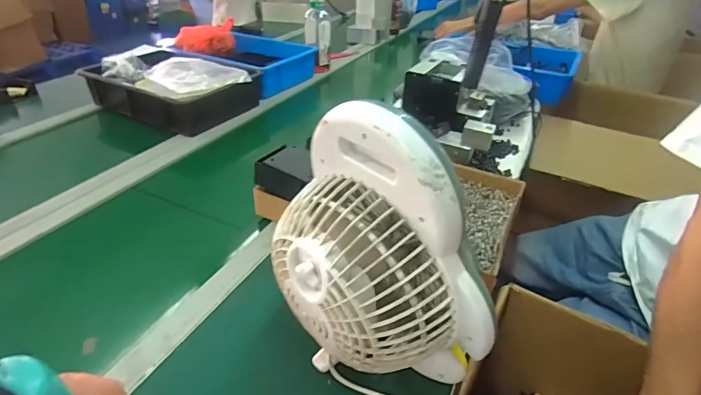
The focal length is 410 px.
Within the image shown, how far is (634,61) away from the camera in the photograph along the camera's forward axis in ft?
4.55

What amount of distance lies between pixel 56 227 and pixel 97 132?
1.826ft

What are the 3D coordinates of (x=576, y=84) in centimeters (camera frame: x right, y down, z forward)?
(81.9, -41.2, 151.6)

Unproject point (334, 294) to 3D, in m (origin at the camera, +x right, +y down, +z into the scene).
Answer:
(-0.014, 0.082, 0.353)

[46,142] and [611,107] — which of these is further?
[611,107]

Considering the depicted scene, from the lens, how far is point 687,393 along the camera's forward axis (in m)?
0.50

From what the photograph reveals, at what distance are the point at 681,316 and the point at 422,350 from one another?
0.35 metres

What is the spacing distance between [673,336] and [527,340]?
0.23 metres

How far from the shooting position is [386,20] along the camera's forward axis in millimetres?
1659

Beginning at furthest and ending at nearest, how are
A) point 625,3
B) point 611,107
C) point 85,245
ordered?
point 611,107
point 625,3
point 85,245

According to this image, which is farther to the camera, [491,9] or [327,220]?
[491,9]

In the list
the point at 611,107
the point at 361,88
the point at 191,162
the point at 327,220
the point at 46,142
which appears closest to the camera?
the point at 327,220

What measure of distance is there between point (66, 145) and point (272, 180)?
79.9cm

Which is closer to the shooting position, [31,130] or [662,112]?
[31,130]

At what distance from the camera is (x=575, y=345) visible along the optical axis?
25.51 inches

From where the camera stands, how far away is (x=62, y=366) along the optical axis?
72.1 cm

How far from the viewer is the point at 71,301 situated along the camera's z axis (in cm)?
73.1

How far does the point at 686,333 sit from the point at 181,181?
2.875ft

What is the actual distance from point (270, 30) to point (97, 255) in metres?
1.73

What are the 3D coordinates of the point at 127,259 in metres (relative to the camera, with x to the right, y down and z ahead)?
(-0.445, 0.123, 0.808)

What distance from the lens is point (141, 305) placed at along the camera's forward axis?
0.84 m

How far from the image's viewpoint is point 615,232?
0.86 m

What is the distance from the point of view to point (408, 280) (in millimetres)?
346
